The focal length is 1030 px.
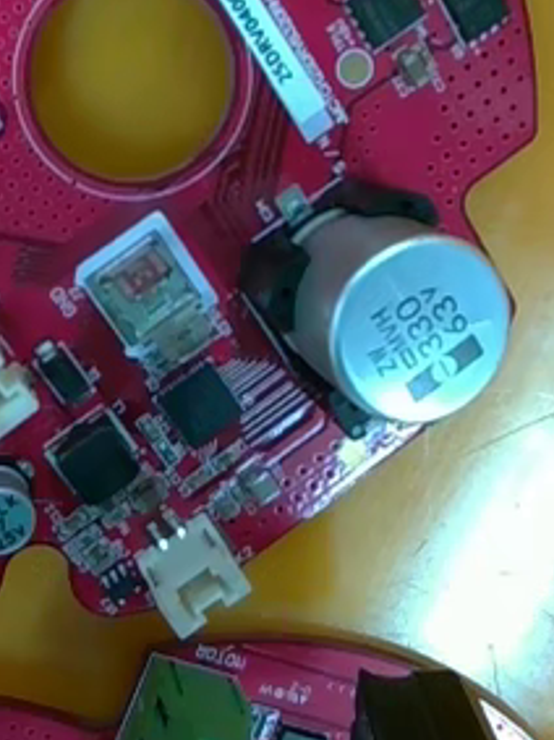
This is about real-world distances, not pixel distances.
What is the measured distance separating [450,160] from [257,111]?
0.020 m

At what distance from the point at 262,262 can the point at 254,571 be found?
4.1cm

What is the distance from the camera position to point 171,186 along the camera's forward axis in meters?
0.090

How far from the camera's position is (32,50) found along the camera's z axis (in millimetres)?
82

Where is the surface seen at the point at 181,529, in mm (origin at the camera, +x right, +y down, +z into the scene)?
(-9, 15, 100)

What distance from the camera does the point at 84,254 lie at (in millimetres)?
89

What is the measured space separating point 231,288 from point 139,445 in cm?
1.7

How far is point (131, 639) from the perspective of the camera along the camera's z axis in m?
0.117

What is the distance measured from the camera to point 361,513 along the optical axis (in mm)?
117

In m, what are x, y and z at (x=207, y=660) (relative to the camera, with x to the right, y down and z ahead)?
(-0.008, 0.032, 0.119)

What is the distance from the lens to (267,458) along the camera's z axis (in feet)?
0.334

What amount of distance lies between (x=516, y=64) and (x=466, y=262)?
0.026m

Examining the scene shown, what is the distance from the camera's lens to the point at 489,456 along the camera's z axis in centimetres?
11.8

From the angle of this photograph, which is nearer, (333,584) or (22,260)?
(22,260)

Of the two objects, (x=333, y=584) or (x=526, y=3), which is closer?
(x=526, y=3)

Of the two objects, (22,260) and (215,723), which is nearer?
(22,260)

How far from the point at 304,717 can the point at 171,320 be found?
0.056 m

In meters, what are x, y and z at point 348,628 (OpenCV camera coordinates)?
(0.008, 0.029, 0.124)

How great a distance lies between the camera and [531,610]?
12.8cm

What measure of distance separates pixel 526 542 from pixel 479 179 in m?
0.045

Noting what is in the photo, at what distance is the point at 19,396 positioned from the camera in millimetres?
85
